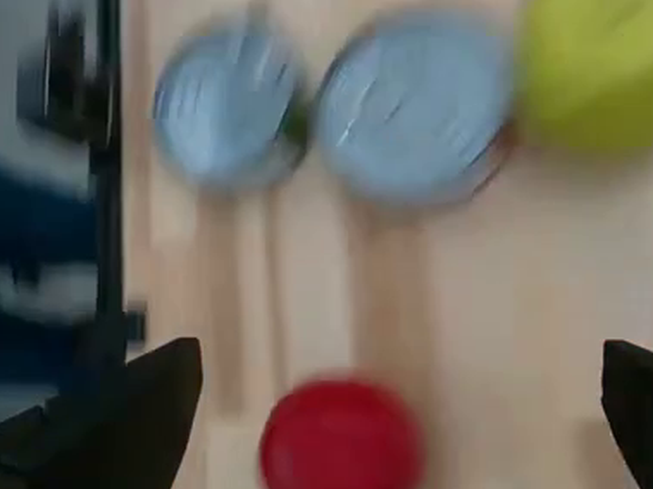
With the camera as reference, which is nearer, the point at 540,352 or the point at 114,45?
the point at 540,352

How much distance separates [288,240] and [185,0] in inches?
7.14

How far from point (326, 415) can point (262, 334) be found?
87 mm

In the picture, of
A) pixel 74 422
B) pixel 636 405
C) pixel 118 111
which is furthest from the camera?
pixel 118 111

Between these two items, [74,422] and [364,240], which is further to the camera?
[364,240]

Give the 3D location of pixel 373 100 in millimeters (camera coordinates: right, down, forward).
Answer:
(21, -64, 252)

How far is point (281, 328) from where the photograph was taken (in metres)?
0.283

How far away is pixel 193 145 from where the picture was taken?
0.289m

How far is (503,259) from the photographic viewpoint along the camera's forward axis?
0.243 metres

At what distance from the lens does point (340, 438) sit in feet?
0.665

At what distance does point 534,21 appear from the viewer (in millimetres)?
194

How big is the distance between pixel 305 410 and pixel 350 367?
5.4cm

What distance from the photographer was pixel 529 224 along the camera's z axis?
241 mm

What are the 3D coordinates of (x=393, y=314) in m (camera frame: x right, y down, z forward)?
(0.031, 0.033, 0.259)

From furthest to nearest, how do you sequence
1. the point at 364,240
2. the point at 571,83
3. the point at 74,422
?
the point at 364,240
the point at 571,83
the point at 74,422

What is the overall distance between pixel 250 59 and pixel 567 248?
177mm

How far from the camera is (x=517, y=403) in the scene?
0.228 metres

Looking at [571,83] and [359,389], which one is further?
[359,389]

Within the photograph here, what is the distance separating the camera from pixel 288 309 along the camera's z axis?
28.4 centimetres

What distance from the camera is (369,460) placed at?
198mm

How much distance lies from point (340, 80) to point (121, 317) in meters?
0.181

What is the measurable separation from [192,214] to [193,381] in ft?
0.757

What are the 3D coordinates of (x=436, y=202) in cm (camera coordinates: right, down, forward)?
(4.8, -1.8, 24.4)
